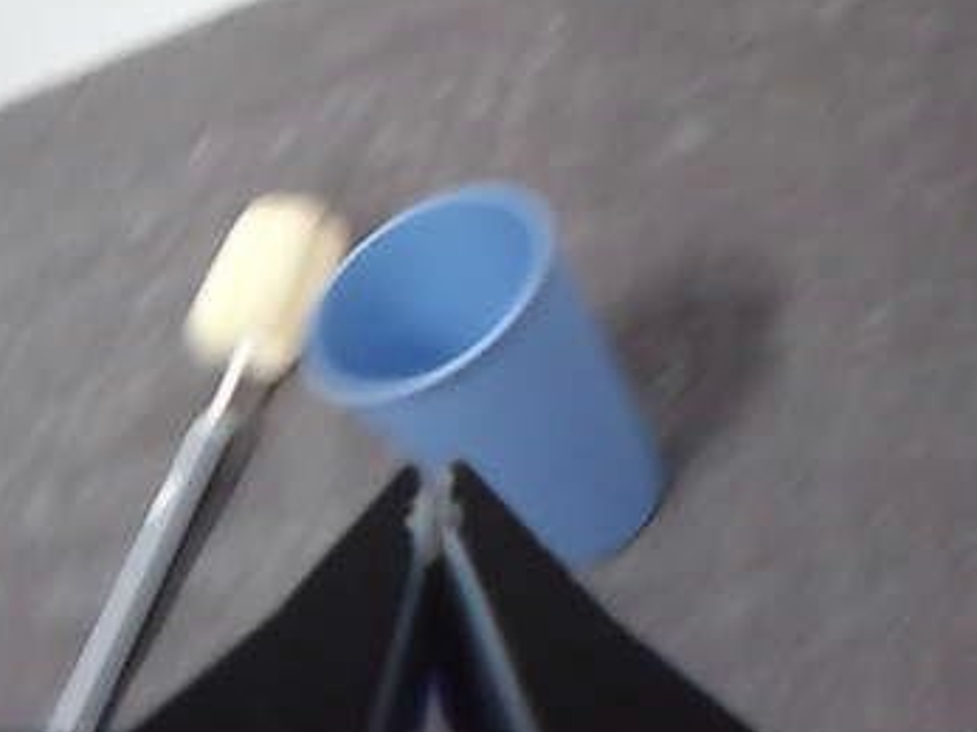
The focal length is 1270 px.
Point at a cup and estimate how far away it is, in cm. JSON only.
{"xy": [465, 389], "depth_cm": 33.7}
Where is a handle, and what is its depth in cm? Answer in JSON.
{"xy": [85, 699], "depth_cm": 47.0}
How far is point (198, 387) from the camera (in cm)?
59.7
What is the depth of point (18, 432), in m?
0.66
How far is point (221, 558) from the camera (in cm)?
50.1
